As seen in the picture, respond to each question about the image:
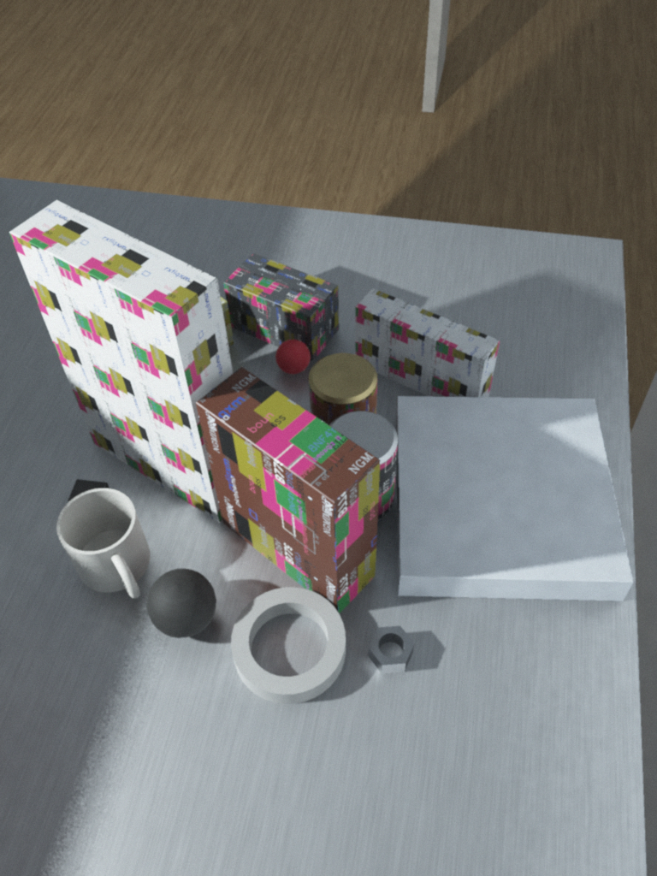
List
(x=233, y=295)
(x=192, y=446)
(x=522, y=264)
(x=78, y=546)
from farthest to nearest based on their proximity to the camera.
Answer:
(x=522, y=264)
(x=233, y=295)
(x=78, y=546)
(x=192, y=446)

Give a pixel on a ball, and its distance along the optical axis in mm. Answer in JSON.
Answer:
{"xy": [292, 357], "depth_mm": 1005}

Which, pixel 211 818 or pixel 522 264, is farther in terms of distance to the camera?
pixel 522 264

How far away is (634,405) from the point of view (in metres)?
2.029

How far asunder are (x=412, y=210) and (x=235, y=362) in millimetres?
1642

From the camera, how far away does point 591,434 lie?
91.5cm

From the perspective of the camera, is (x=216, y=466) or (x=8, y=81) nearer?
(x=216, y=466)

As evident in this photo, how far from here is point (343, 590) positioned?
0.804 m

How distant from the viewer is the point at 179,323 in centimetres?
67.5

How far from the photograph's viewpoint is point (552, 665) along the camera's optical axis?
2.602 ft

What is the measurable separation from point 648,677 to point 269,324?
2.410 feet

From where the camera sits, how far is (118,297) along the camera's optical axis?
0.693 metres

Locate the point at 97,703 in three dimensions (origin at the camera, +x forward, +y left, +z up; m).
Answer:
(0.781, 0.218, -0.251)

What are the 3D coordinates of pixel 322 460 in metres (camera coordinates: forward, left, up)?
(0.699, 0.005, -0.019)

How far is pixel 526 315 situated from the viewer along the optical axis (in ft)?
3.585

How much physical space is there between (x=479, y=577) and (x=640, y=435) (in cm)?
75.2

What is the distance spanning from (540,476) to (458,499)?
0.094m

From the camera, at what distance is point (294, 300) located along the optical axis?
1.007 m
